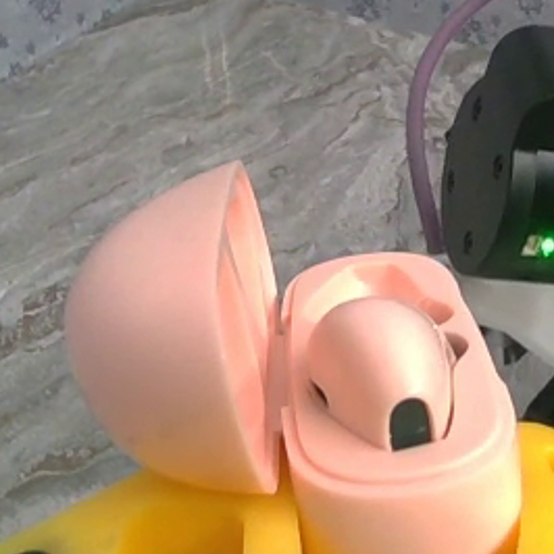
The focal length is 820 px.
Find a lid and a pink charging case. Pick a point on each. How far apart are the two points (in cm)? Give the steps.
Lid: pixel (171, 300), depth ≈ 6.6 cm
Pink charging case: pixel (190, 367), depth ≈ 6.4 cm
Gap in the image plane ≈ 0.5 cm
Depth gap = 6.6 - 6.4 = 0.2 cm
Distance = √(gap in the image plane² + depth gap²) = √(0.5² + 0.2²) = 0.5 cm
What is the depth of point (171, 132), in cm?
61.5
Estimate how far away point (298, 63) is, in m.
0.70
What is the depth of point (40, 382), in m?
0.43
